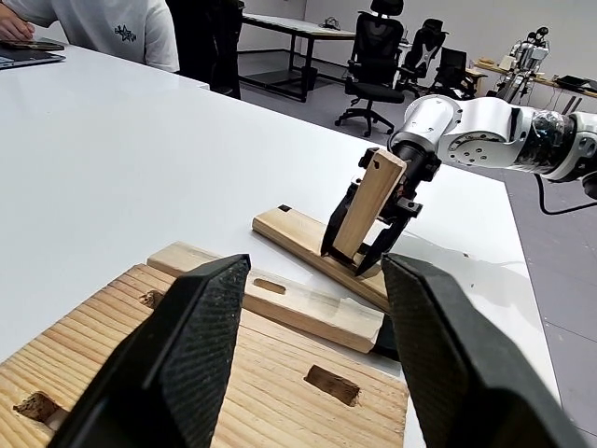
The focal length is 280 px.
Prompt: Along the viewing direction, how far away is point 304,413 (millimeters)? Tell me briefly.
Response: The z-distance from the camera to point 304,413 is 170 mm.

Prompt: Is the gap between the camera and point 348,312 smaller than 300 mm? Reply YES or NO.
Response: YES

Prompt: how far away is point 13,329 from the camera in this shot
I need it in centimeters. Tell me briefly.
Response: Point 13,329 lies at roughly 20.7 cm from the camera.

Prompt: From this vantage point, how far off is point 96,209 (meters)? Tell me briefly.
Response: The depth of point 96,209 is 0.319 m.

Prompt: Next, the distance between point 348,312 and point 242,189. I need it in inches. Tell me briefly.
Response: Point 348,312 and point 242,189 are 9.6 in apart.

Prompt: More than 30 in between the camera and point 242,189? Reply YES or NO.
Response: NO

